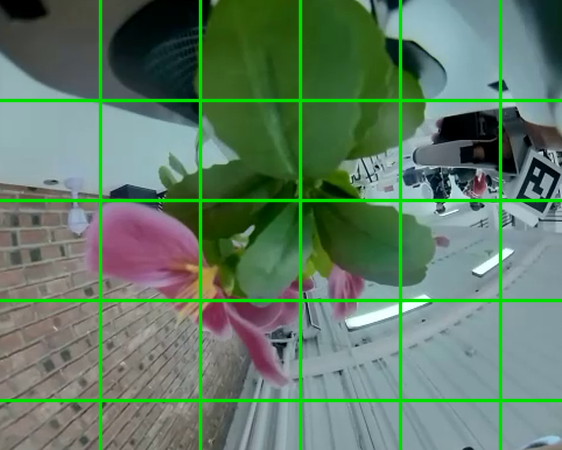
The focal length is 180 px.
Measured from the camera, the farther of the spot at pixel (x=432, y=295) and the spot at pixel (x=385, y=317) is the spot at pixel (x=432, y=295).
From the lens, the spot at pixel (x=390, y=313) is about 194 centimetres away.
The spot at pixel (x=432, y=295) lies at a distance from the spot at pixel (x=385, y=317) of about 144 centimetres.
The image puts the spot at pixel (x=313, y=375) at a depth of 177 centimetres.
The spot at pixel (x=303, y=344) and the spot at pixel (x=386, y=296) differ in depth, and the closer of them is the spot at pixel (x=303, y=344).
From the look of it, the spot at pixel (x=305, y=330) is 240 centimetres from the camera.
